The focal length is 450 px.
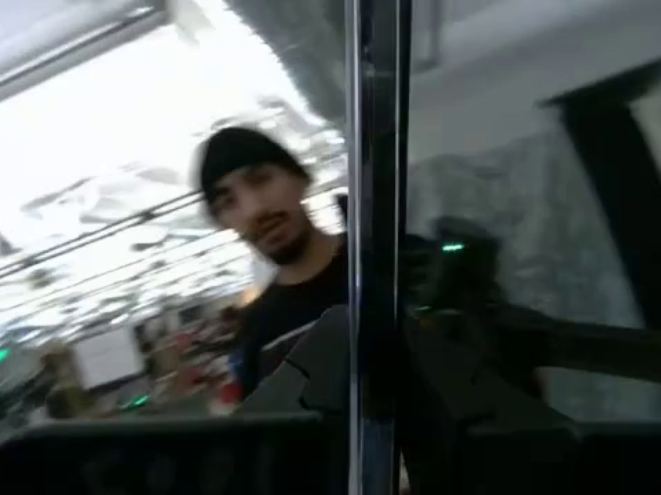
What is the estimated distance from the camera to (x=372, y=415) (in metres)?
0.089

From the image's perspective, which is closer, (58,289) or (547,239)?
(547,239)

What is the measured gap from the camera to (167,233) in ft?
12.325

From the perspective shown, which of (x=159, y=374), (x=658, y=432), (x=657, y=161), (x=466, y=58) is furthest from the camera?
(x=159, y=374)

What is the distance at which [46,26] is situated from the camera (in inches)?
80.32

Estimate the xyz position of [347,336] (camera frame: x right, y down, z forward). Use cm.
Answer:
(0.3, 1.8, 8.8)

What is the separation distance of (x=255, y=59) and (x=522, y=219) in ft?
5.088

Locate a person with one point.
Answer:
(274, 257)

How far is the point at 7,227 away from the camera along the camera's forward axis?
12.275ft

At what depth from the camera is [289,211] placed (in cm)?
82.1

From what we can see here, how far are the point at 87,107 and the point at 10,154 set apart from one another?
31.86 inches

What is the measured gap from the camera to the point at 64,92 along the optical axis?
2.578m

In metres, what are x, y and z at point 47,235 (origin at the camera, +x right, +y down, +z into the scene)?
(-2.367, -0.097, 3.730)

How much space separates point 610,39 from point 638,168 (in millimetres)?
591

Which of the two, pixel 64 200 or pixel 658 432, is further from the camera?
pixel 64 200

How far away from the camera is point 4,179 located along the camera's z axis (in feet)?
10.754

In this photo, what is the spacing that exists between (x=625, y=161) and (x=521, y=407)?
220.7 cm

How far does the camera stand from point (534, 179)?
189.2cm
